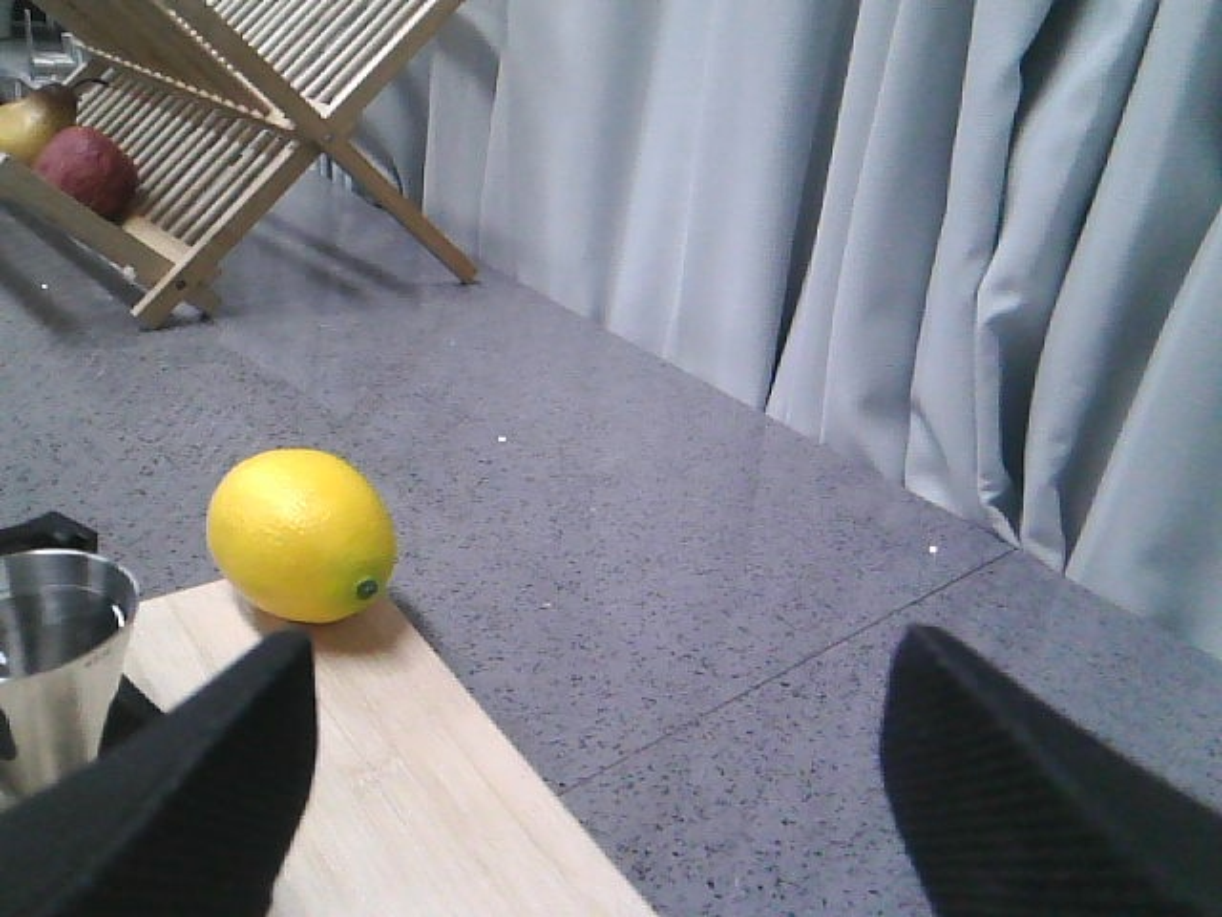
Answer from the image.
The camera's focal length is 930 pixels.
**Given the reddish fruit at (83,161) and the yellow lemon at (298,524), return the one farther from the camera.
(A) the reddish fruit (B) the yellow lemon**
A

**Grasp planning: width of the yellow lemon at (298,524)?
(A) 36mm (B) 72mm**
B

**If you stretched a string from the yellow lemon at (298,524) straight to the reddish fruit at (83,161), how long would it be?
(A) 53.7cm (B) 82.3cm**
A

